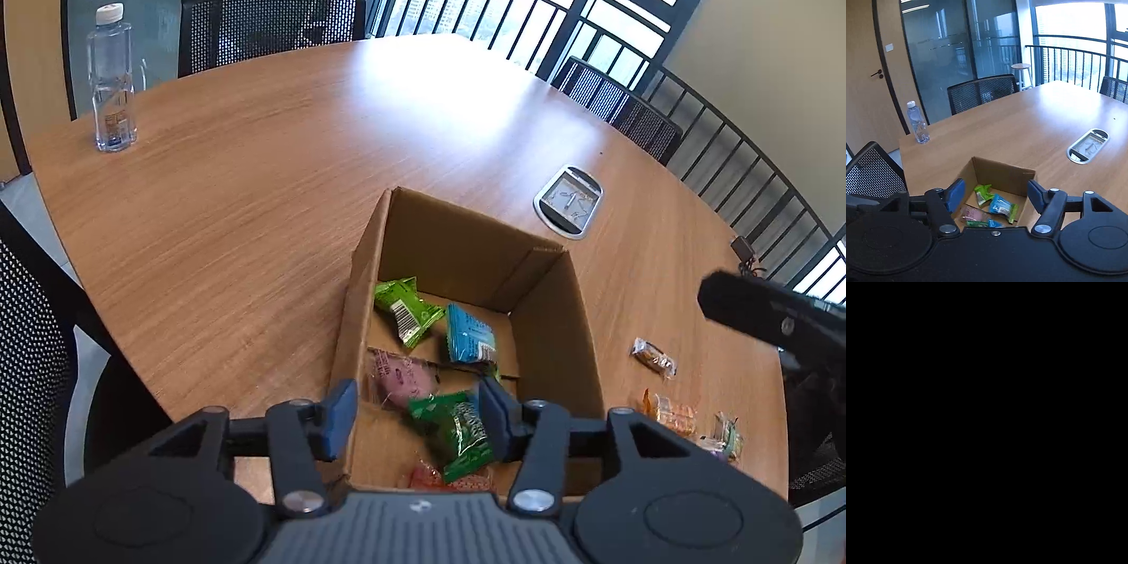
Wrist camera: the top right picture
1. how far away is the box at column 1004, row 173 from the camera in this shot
36.2cm.
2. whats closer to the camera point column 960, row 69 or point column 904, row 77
Point column 904, row 77.
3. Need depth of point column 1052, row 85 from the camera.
104.9cm.
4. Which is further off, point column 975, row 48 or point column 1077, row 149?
Point column 975, row 48.
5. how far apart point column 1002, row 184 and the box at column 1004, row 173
3.7cm.
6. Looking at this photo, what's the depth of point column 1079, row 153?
47.8cm.
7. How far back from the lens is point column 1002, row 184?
38.4cm.
